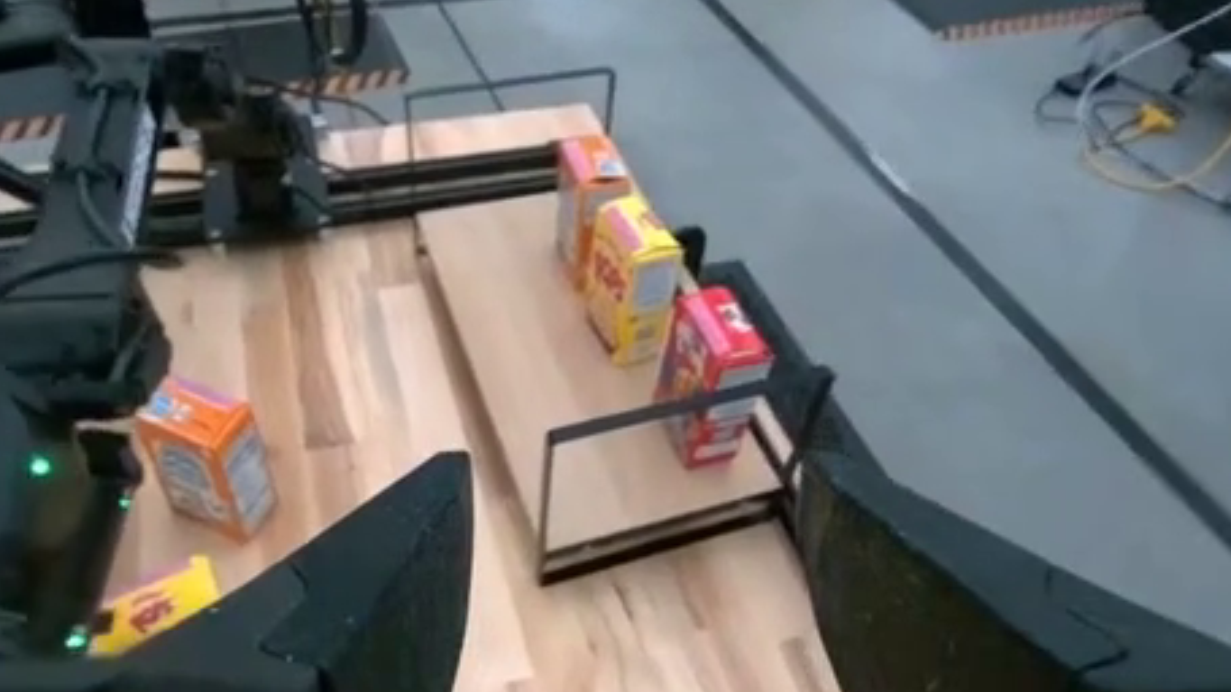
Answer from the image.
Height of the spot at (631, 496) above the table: 4.2 centimetres
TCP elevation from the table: 51.3 centimetres
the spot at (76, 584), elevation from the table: 26.4 centimetres
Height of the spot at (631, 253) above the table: 15.3 centimetres
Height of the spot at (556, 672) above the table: 0.0 centimetres
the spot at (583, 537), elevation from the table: 4.1 centimetres
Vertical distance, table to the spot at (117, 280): 33.0 centimetres
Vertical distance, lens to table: 60.5 centimetres
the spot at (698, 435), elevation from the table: 7.9 centimetres
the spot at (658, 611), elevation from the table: 0.0 centimetres
